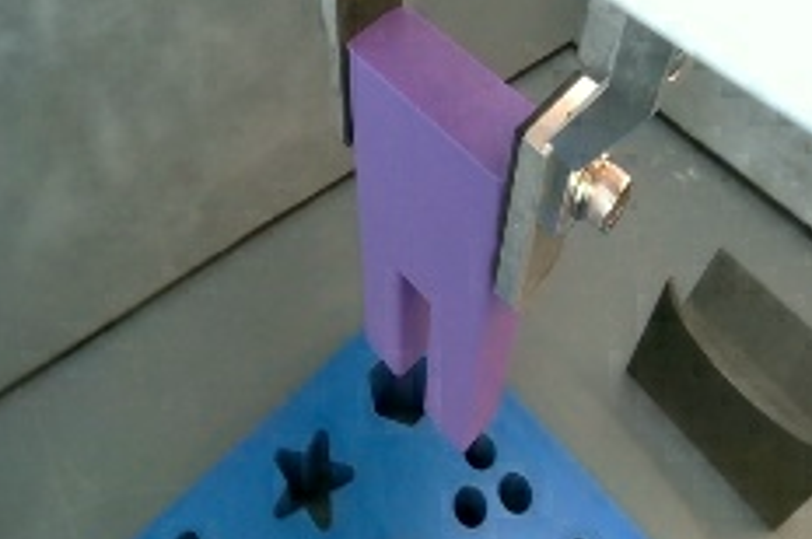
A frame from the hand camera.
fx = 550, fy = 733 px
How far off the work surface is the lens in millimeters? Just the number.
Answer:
329
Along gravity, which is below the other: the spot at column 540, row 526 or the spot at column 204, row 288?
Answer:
spot at column 204, row 288
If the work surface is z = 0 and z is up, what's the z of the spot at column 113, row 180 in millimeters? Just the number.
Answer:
58
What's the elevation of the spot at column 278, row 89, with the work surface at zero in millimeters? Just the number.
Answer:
62
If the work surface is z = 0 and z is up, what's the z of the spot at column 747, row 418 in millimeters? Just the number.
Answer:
47
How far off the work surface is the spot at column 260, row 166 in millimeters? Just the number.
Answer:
32
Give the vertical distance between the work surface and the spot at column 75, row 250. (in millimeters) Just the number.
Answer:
39
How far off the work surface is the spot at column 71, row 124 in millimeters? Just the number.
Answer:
85
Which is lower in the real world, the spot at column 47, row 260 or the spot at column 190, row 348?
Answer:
spot at column 190, row 348
